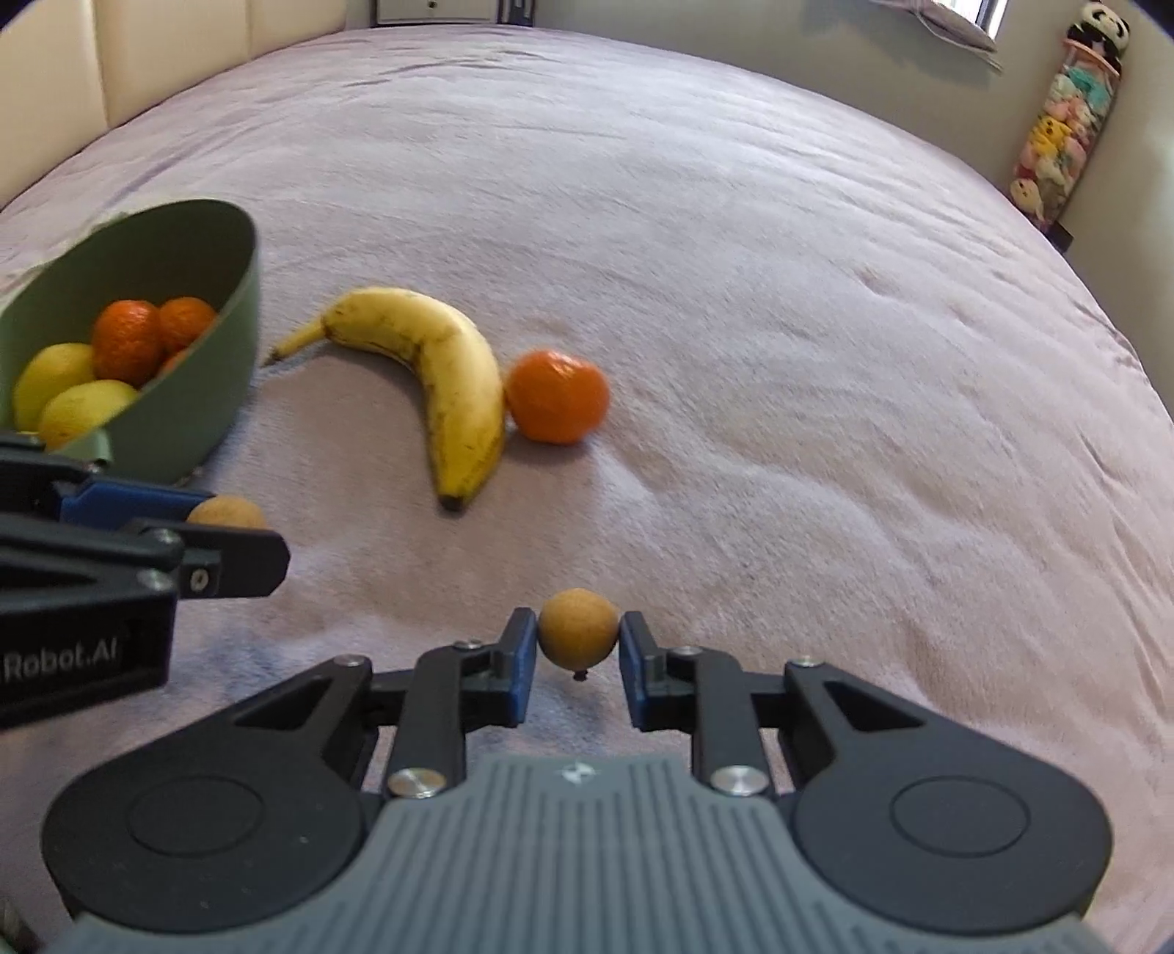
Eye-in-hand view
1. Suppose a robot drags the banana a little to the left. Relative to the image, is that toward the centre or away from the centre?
Away from the centre.
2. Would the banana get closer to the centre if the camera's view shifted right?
No.
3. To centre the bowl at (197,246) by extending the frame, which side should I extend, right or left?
Left.
